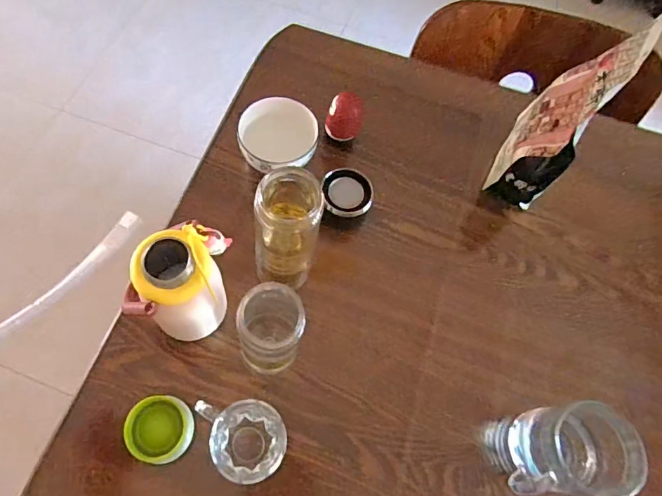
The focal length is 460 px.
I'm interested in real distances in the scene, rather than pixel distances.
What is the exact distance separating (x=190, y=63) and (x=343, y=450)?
1746mm

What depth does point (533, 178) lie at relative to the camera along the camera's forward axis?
64.5 cm

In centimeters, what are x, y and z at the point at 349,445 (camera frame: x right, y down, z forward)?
(1.9, 23.2, 55.5)

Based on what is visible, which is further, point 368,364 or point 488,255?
point 488,255

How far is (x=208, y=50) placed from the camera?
1.92 m

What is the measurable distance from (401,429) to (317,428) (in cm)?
10.1

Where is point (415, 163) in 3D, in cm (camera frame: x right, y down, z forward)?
(12.5, -12.9, 70.4)

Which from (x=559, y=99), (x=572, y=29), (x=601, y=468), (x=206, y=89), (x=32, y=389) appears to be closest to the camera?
(x=601, y=468)

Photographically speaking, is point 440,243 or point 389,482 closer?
point 389,482

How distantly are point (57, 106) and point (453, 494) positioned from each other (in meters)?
1.84

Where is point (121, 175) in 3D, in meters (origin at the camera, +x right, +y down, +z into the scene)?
(-0.662, -0.230, 1.380)

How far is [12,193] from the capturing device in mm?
1339

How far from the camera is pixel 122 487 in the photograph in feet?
1.70

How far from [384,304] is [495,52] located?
1.762 ft

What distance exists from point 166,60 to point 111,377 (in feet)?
5.64

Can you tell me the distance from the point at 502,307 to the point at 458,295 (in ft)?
0.21

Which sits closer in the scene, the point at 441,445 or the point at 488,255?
the point at 441,445

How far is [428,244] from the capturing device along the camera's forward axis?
66.8cm

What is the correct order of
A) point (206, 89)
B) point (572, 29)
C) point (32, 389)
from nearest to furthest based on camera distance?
1. point (572, 29)
2. point (32, 389)
3. point (206, 89)

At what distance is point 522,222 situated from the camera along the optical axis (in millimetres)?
731

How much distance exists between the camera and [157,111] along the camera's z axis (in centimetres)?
159.6

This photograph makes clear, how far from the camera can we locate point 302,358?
578mm

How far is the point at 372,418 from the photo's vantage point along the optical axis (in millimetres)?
568
